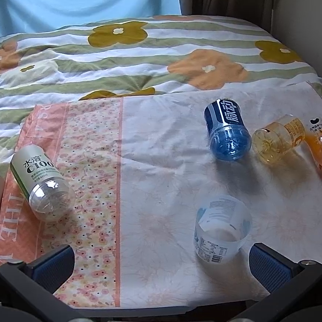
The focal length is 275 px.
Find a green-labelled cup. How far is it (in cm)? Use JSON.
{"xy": [40, 177], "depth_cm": 33.2}
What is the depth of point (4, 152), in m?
0.684
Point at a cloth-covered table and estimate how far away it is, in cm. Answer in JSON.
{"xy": [167, 186], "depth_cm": 39.7}
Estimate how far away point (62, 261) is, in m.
0.125
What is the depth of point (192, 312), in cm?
30.7
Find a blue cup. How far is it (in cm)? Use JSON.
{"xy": [226, 134], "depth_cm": 38.8}
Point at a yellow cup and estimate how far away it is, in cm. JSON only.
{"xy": [277, 142], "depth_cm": 38.5}
